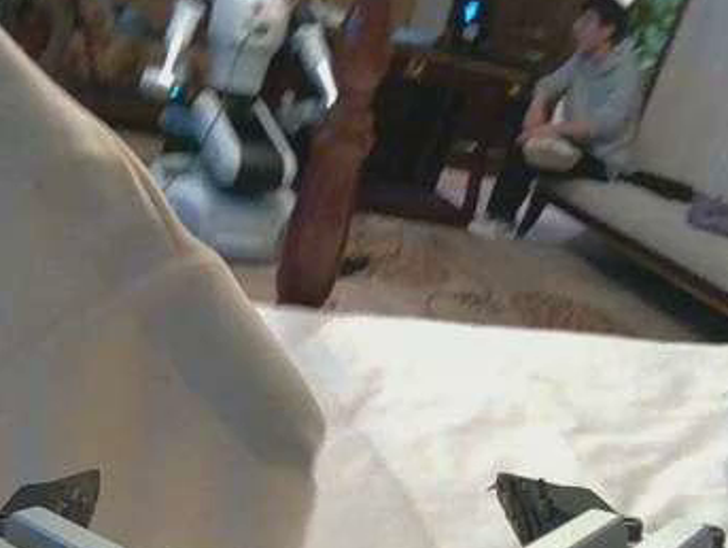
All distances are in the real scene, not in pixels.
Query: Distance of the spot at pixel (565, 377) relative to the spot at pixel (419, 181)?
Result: 319cm
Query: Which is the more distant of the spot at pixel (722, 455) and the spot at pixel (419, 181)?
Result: the spot at pixel (419, 181)
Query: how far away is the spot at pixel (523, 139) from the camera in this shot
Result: 392cm
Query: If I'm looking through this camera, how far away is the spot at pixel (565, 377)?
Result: 116cm
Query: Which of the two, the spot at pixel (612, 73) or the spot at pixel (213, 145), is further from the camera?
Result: the spot at pixel (612, 73)
